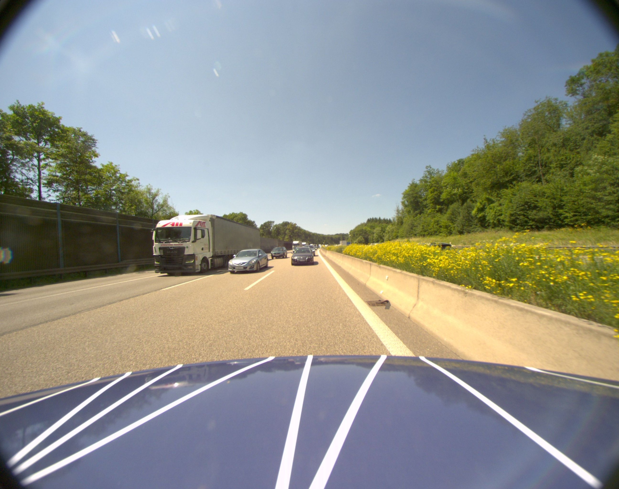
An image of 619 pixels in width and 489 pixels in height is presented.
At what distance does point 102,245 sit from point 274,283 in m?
15.3

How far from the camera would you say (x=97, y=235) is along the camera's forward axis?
1588cm

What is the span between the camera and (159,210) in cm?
3347

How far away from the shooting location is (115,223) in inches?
687

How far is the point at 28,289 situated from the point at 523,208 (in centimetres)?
4662

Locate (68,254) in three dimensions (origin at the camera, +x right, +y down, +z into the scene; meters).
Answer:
(-15.55, 0.50, 13.95)

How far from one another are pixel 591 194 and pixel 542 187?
6.80 metres

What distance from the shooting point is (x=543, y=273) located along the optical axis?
2.82 m

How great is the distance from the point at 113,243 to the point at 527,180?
54714mm

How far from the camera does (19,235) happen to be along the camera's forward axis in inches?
458

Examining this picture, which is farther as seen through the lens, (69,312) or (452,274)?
(69,312)

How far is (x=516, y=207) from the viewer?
3024cm

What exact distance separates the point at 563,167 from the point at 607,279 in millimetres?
43828

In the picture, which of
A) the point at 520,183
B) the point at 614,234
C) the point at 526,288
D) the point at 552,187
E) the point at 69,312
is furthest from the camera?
the point at 520,183

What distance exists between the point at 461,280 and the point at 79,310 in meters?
9.86

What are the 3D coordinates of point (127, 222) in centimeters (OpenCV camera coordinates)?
(-1571, -206, 1863)

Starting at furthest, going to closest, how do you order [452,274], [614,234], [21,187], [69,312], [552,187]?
[552,187] > [614,234] > [21,187] > [69,312] > [452,274]

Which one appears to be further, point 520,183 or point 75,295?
point 520,183

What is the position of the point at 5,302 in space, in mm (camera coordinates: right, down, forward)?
(-10933, 2003, 7784)

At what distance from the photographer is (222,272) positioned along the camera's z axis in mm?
15305

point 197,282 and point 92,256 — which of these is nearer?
point 197,282

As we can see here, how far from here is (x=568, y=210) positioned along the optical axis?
24133mm

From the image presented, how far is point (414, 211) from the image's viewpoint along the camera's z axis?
6560 cm
